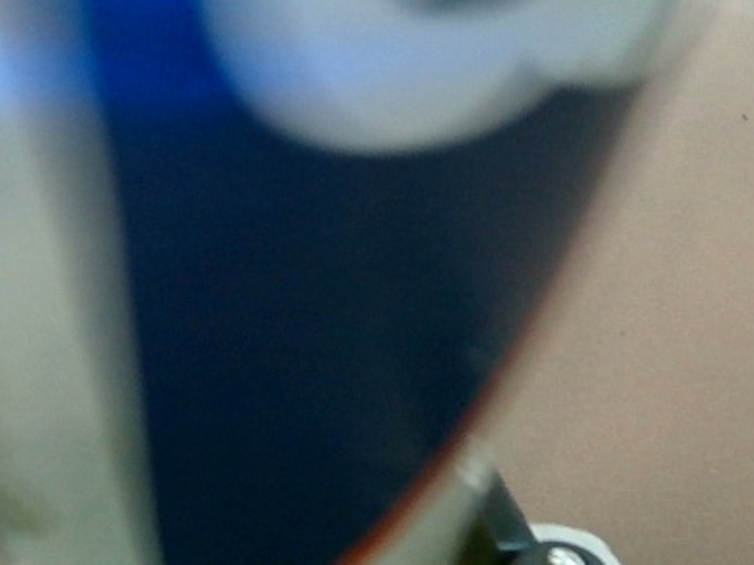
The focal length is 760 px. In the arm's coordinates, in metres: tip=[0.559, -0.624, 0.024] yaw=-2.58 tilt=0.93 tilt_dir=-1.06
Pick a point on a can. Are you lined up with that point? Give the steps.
Can: at (288, 270)
Spot straight below the gripper: (227, 483)
Offset right in the picture ≈ 0.011 m
Offset up in the picture ≈ 0.019 m
Picture right, in the arm's axes = (cos(yaw), sin(yaw)) = (cos(-2.58), sin(-2.58)) = (-0.846, -0.533)
Picture up, in the arm's axes = (-sin(yaw), cos(yaw)) = (0.533, -0.846)
Move = offset right × picture right + offset up × picture up = 0.011 × (-0.846, -0.533) + 0.019 × (0.533, -0.846) = (0.001, -0.022) m
Goal = tip + move = (0.559, -0.624) + (0.001, -0.022) = (0.560, -0.646) m
Distance to move = √(0.001² + (-0.022)²) = 0.022 m
Lined up (within 0.02 m)? 0.022 ≥ 0.02, so no
